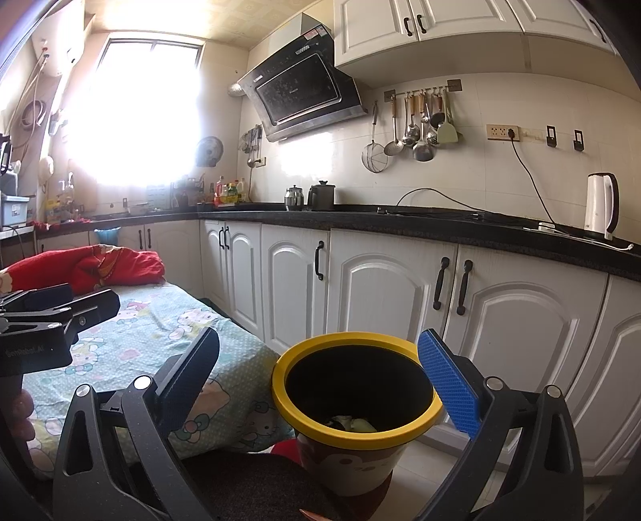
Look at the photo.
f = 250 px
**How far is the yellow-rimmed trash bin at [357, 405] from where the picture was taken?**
46.8 centimeters

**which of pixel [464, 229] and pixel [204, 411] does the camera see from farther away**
Pixel [464, 229]

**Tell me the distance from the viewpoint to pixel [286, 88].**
129.5 centimeters

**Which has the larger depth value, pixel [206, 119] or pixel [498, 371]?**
Pixel [206, 119]

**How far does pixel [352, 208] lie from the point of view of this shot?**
133.8 centimeters

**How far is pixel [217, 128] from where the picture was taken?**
199.6 centimeters

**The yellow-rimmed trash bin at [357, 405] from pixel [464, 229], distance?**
44.5 centimeters

